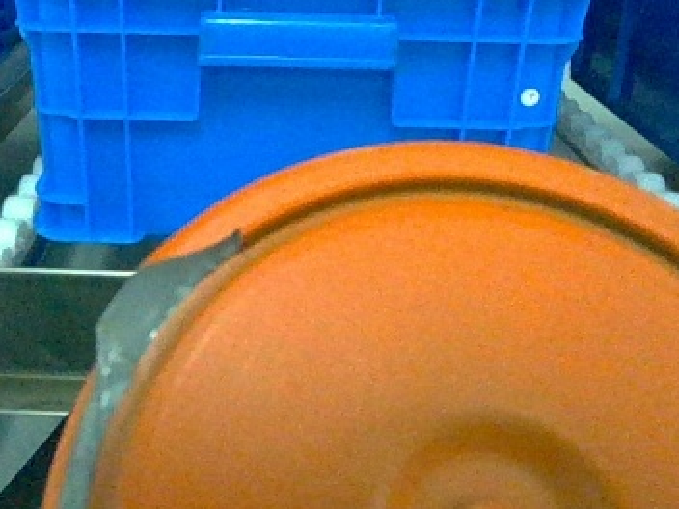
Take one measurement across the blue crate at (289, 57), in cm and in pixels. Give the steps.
True span ~ 30.1 cm
Opposite edges: (38, 85), (580, 26)
Span in the image = sqrt((580 - 38)**2 + (85 - 26)**2) = 545 px
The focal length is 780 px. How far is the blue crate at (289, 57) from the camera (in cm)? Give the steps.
Depth = focal length * true span / span in the image = 780 * 30.1 / 545 = 43.1 cm
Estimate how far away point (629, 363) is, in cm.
10.5
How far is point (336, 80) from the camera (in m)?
0.428
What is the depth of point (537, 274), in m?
0.112
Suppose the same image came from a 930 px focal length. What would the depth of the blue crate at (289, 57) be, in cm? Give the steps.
Depth = focal length * true span / span in the image = 930 * 30.1 / 545 = 51.4 cm
